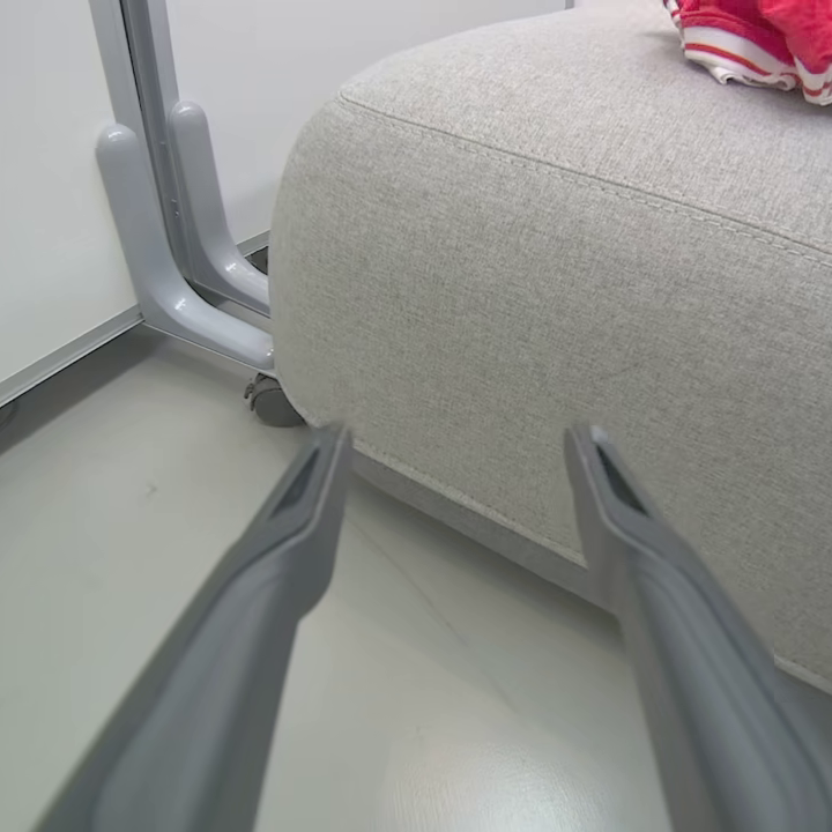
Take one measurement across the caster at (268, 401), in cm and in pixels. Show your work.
Real span ≈ 5.4 cm
Edge pixels: (254, 379), (285, 427)
Span in pixels = sqrt((285 - 254)^2 + (427 - 379)^2) = 57 px
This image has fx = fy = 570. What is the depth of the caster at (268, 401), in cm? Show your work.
Distance from the camera = focal length * real span / span in pixels = 570 * 5.4 / 57 = 54.0 cm
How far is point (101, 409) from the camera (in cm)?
54.1
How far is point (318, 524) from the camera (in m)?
0.083
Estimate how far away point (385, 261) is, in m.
0.296
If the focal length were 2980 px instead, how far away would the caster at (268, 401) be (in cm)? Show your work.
Distance from the camera = focal length * real span / span in pixels = 2980 * 5.4 / 57 = 282.3 cm
